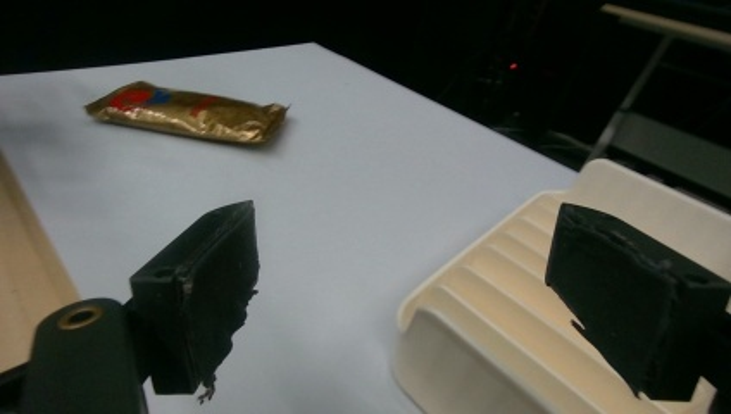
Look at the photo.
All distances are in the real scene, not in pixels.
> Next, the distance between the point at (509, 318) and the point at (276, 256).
roughly 17.1 centimeters
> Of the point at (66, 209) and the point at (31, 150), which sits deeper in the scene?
It's the point at (31, 150).
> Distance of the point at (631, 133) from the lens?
Roughly 150.8 centimeters from the viewpoint.
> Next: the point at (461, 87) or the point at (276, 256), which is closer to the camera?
The point at (276, 256), it seems.
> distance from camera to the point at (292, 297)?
Roughly 26.2 centimeters from the viewpoint.
